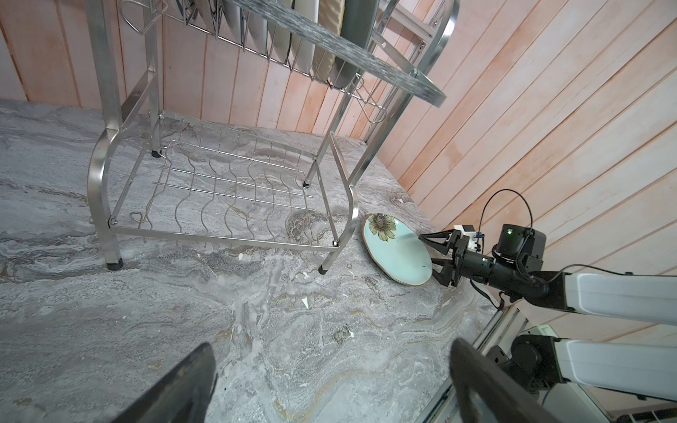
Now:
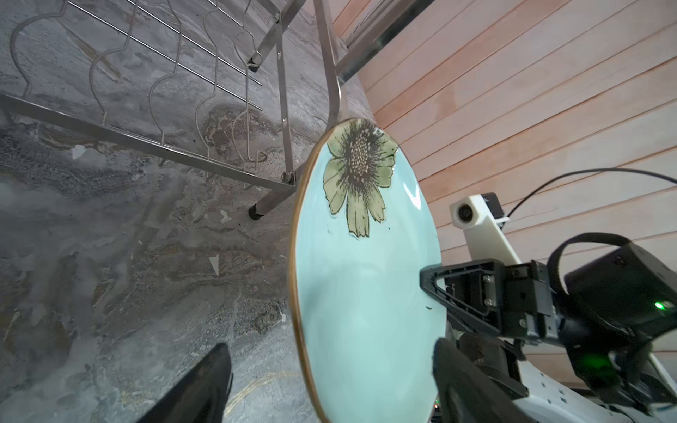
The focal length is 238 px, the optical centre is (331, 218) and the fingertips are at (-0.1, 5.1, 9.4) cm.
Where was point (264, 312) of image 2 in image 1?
[338, 330]
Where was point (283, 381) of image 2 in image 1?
[359, 376]
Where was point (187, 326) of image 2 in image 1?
[297, 337]
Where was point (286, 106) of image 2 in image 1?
[327, 205]
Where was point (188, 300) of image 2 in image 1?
[295, 323]
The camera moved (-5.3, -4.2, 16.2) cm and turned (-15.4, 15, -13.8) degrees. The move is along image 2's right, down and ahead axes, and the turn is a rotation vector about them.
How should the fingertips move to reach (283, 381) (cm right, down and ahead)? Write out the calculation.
Same point in image 1: (359, 376)
Lens distortion: small
Corrected for the turn = (359, 376) rotated by (15.4, -15, 13.8) degrees = (269, 293)
Shift in y = 293 − 381 = -88 px
Pixels from centre = 293 − 218 = 75 px
Depth = (focal length × move down − pixels from centre × move ahead) ÷ shift = (238 × (-4.2) − 75 × 16.2) ÷ (-88) = (-999.6 − 1215) ÷ (-88) = -2214.6 ÷ (-88) = 25.2 cm
Right of the camera ≈ -5.1 cm
Down from the camera ≈ 16.2 cm
From the fingertips = (right, down, depth) − fingertips = (-5.1, 16.2, 25.2) − (-0.1, 5.1, 9.4) = (-5.0, 11.1, 15.8) cm
Between the fingers? no
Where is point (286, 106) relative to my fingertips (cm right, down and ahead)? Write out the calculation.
Same point in image 1: (327, 205)
Lens distortion: small, but non-square pixels can throw off triangulation
Depth by eye ≈ 25.9 cm
Right of the camera ≈ -5.0 cm
Down from the camera ≈ -11.4 cm
From the fingertips = (right, down, depth) − fingertips = (-5.0, -11.4, 25.9) − (-0.1, 5.1, 9.4) = (-4.9, -16.5, 16.5) cm
Between the fingers? no
